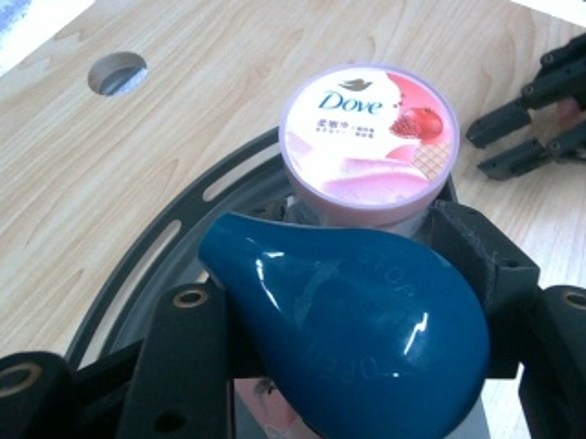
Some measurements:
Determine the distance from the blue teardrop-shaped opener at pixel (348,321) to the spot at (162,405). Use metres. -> Around 0.033 m, point to point.
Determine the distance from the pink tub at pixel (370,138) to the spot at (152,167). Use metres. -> Around 0.172 m, point to point.
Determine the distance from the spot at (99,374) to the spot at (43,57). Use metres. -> Around 0.387 m, point to point.
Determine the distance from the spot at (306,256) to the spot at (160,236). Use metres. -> Around 0.204 m, point to point.
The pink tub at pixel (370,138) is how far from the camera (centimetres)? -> Around 20.8 cm.
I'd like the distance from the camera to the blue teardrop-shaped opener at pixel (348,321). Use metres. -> Maybe 0.070 m.
